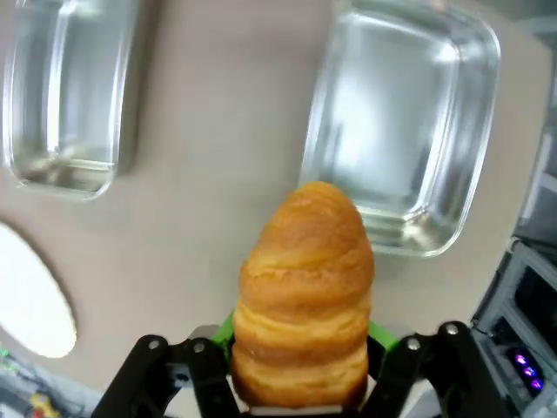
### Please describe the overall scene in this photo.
A black gripper with green finger pads is holding a golden-brown piece of bread or pastry above a light beige table. Two shiny metal trays sit on the table, and part of a white round object shows at the left edge. Some equipment with small purple lights is visible at the right.

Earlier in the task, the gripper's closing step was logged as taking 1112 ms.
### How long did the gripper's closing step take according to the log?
The closing step took 1112 ms.

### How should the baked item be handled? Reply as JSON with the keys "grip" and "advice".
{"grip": "gentle", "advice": "Hold it by its sides without squeezing hard, and lower it slowly before letting go."}

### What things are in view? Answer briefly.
Bread or pastry, two metal trays, gripper, table, white round object, equipment with purple lights.

### Please report the distance between the lens and the spot at pixel (354, 163). (in cm)
Close to 25.2 cm.

